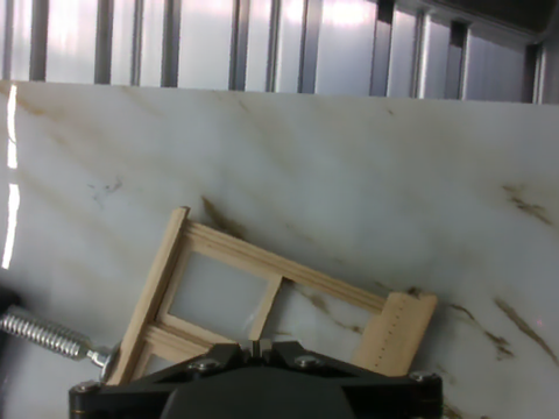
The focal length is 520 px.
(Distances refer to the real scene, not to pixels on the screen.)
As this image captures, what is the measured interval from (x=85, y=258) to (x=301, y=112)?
0.504 ft

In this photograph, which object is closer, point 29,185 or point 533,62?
point 533,62

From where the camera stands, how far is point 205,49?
301 millimetres

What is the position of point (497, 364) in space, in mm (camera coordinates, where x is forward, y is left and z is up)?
(297, -121, -86)

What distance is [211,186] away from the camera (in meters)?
0.303

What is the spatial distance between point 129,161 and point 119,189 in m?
0.018

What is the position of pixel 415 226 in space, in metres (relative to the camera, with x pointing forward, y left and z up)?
(0.296, -0.076, -0.009)

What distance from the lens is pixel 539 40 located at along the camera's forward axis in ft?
0.913

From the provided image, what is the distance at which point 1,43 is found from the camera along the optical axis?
310mm

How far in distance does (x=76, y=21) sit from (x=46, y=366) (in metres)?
0.206

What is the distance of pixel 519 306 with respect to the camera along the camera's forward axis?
294mm

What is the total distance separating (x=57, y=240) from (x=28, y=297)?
4.0 centimetres

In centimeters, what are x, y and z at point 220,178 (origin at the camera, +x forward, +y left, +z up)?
(30.3, 3.4, 1.8)

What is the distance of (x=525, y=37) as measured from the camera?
0.279 m

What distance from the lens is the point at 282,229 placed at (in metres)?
0.302

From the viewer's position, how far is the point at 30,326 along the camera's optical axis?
29.7cm

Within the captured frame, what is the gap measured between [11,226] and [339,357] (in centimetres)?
21.0

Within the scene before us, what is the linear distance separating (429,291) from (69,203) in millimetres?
215

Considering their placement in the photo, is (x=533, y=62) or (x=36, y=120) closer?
(x=533, y=62)

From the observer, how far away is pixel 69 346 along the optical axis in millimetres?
294
